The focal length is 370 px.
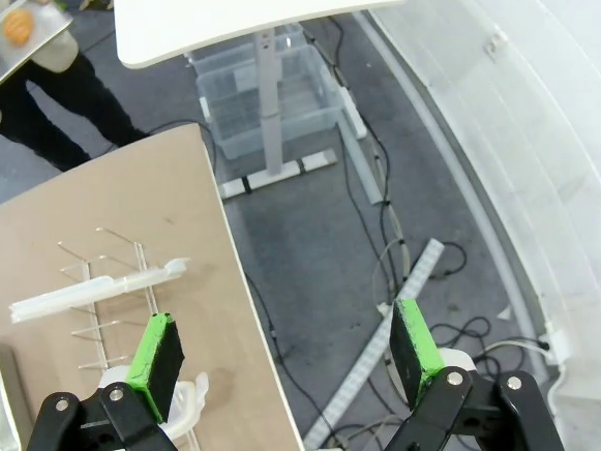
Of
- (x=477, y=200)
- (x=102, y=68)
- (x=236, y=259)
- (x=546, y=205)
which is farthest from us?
(x=102, y=68)

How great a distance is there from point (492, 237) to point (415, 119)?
613 millimetres

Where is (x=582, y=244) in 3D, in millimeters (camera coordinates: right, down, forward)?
(898, 56, 962)

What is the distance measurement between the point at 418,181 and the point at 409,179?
0.134 feet

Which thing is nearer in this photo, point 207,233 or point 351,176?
point 207,233

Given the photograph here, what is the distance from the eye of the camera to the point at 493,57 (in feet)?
3.558

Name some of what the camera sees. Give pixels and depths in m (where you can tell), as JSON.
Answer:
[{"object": "storage box", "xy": [309, 93], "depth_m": 1.610}, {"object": "bread", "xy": [18, 26]}]

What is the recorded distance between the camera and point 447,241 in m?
1.413

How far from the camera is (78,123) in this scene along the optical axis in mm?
1542

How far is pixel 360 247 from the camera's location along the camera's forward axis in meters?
1.390

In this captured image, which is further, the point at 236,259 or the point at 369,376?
the point at 369,376

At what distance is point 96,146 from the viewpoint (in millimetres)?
1504

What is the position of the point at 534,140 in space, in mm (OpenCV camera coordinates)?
(768, -283, 1055)

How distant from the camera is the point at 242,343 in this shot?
44.2cm

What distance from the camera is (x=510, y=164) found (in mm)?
1224

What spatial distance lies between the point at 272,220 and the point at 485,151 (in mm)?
875

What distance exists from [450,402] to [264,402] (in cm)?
38.8

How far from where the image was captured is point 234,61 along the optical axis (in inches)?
60.19
